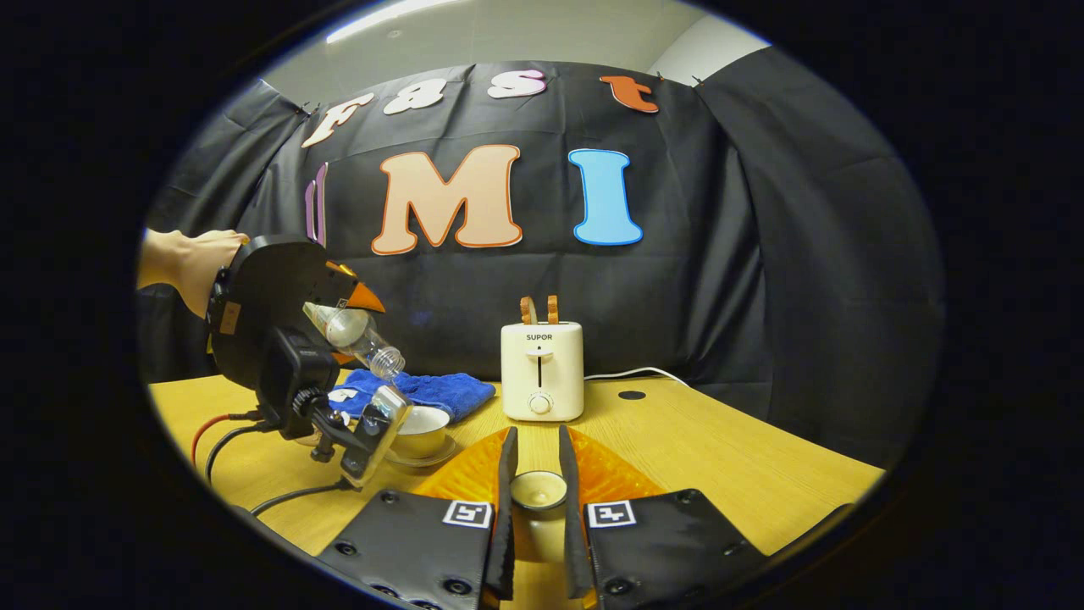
how wide the white toaster @ x=539, y=346 is? In millimetres, please. Reply in plain English. Answer: The breadth of the white toaster @ x=539, y=346 is about 123 millimeters.
From this vantage point, how far off is the white toaster @ x=539, y=346? In millimetres, please. Reply in plain English. Answer: From the lens, the white toaster @ x=539, y=346 is about 381 millimeters away.
